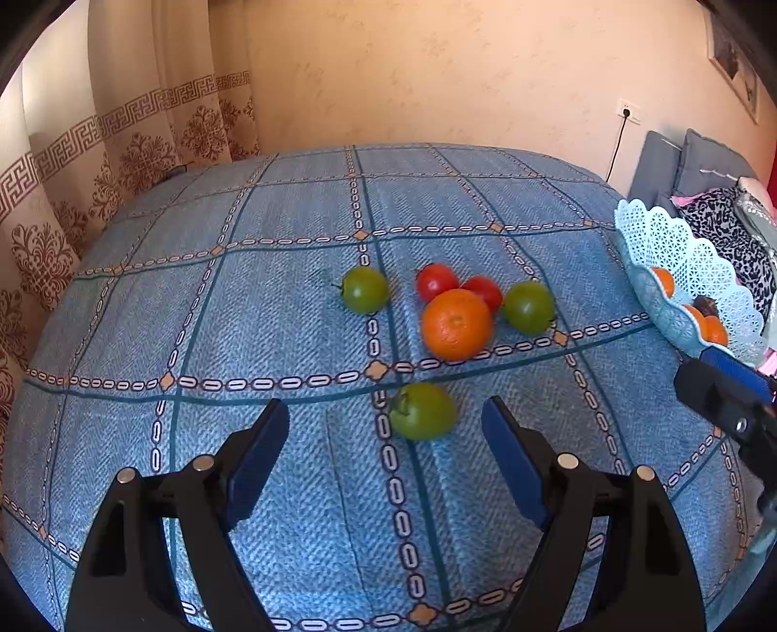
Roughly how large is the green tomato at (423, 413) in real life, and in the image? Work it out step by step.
True size ≈ 2.7 cm
Edge pixels: (423, 382), (423, 441)
Size in pixels = 441 - 382 = 59 px
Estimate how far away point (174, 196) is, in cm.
30.8
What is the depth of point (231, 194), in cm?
28.9
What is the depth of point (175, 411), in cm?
13.1
